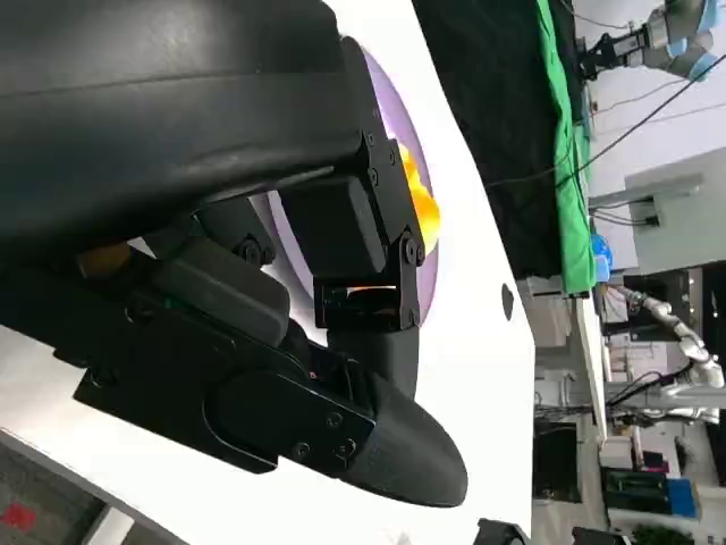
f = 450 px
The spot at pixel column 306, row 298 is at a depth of 9.6 inches.
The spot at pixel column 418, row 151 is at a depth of 15.2 inches.
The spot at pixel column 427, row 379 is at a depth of 14.6 inches.
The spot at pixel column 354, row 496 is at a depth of 10.5 inches.
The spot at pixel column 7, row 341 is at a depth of 5.0 inches.
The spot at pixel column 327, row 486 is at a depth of 9.6 inches.
